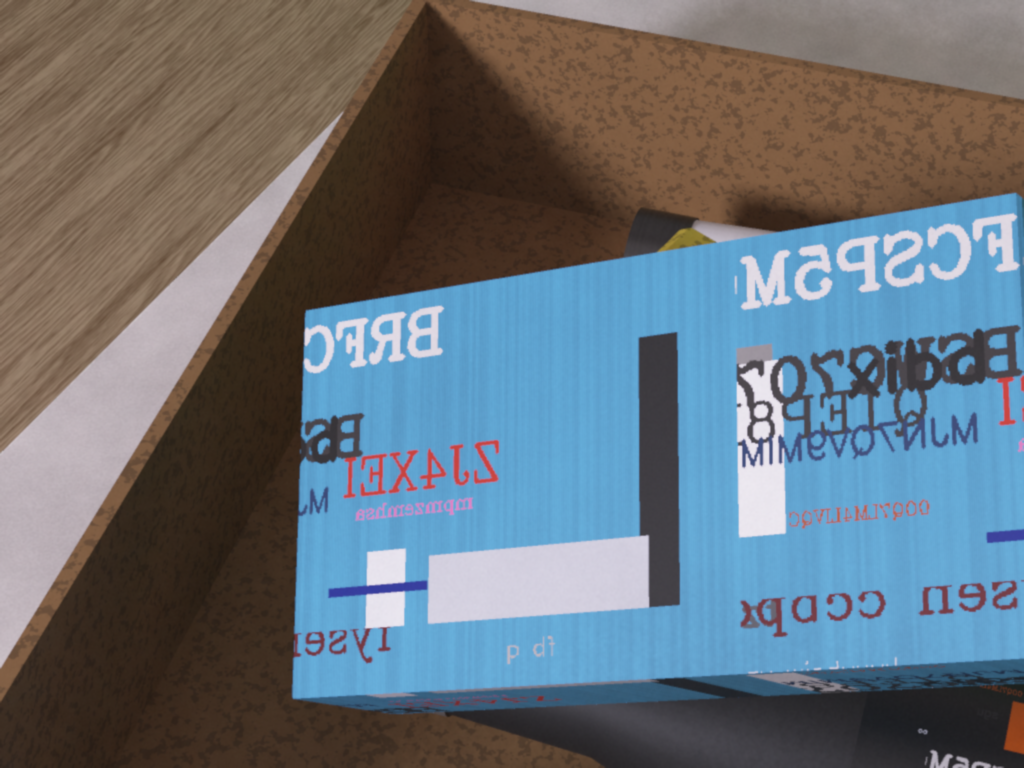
Q1. Could you estimate how far the point at (896, 306) is from the camera?
A1. I'd estimate 41.7cm.

Q2. How far away does the point at (476, 235) sit from the point where this was shot?
A2. 70.3cm.

Q3. For this photo, is the point at (149, 235) or the point at (119, 687) closer to the camera?
A3. That would be the point at (119, 687).

Q4. Where along the depth axis is the point at (201, 367), counting from the camera?
A4. Estimated at 55.2cm.

Q5. How far into the scene is the point at (235, 403), counting from the camera?
A5. It's 58.1cm away.

Q6. Is the point at (170, 363) nearer than 30cm to the camera or not? True or false?
A6. False.

